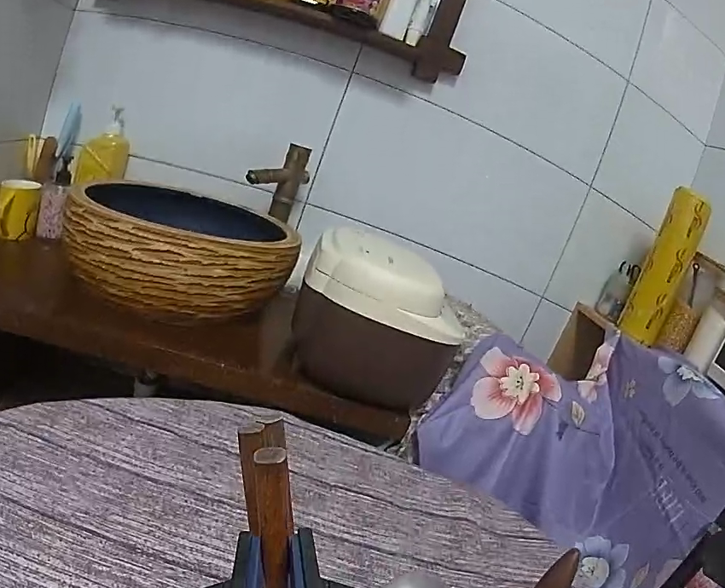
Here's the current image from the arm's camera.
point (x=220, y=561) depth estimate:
34.2 cm
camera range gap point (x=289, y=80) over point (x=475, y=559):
54.0 cm
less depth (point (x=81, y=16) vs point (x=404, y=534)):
point (x=404, y=534)
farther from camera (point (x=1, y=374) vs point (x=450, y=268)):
point (x=450, y=268)
